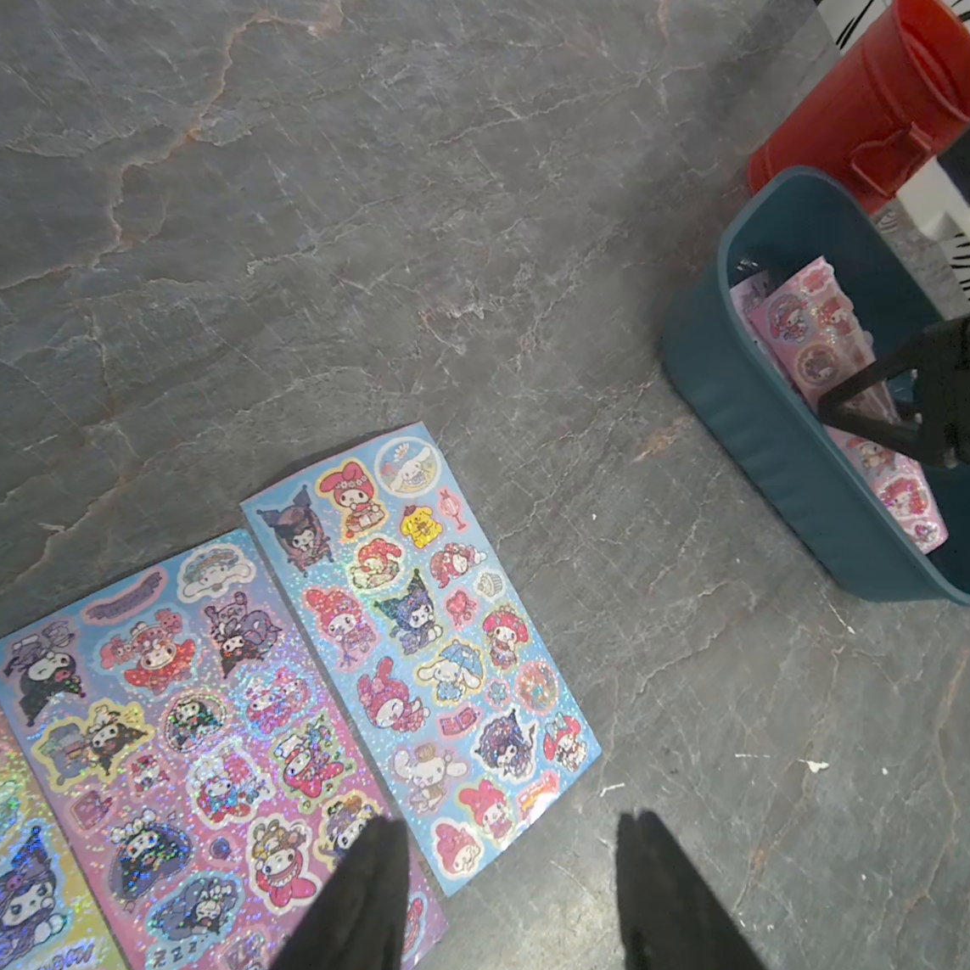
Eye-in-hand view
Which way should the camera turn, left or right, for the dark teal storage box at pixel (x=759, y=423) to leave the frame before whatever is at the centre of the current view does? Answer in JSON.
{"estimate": "left"}
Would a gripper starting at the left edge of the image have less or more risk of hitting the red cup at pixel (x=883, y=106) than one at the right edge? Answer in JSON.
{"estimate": "less"}
